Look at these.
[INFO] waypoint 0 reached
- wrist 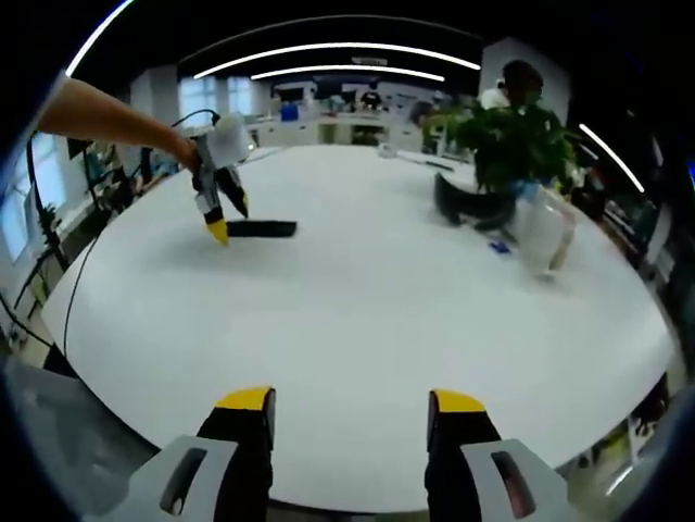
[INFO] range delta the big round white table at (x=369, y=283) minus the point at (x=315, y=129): -185.2 centimetres
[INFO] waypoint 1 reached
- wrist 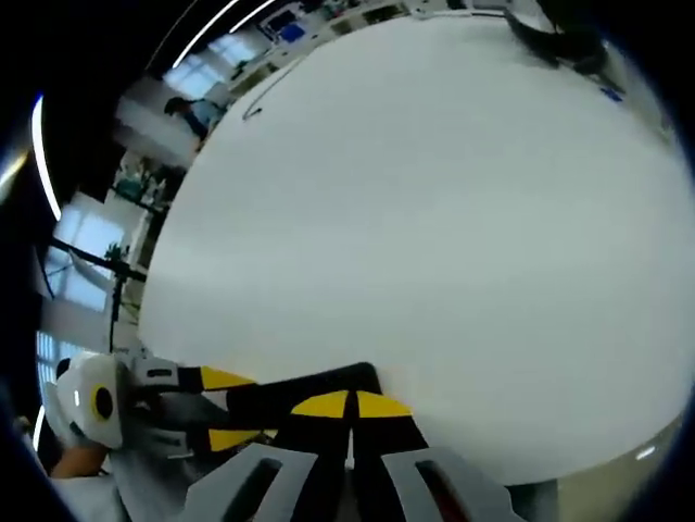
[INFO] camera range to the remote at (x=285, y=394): 14.6 centimetres
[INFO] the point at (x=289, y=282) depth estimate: 19.8 centimetres
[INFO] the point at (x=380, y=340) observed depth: 14.4 centimetres
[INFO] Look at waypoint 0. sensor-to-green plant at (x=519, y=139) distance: 28.6 centimetres
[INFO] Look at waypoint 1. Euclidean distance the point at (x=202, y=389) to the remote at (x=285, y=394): 6.5 centimetres
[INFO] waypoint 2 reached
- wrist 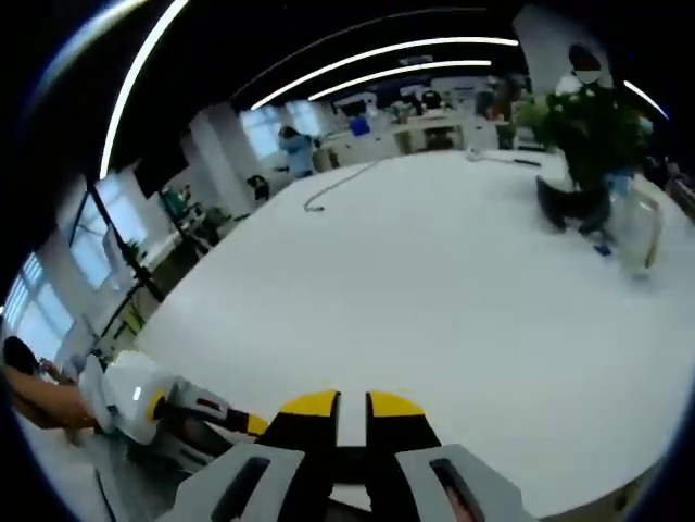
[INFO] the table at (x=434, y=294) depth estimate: 30.0 centimetres
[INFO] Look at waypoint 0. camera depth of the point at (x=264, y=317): 24.8 centimetres
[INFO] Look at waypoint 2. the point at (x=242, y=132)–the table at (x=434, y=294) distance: 439.2 centimetres
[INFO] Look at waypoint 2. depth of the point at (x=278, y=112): 368.7 centimetres
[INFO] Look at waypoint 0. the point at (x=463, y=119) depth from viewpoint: 38.8 centimetres
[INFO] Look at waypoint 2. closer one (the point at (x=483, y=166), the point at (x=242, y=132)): the point at (x=483, y=166)
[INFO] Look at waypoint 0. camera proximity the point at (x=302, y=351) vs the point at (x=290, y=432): the point at (x=290, y=432)
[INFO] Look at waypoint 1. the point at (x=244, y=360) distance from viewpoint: 19.9 centimetres
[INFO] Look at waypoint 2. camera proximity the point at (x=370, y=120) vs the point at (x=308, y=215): the point at (x=308, y=215)
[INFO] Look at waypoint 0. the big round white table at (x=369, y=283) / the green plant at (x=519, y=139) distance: 40.4 centimetres
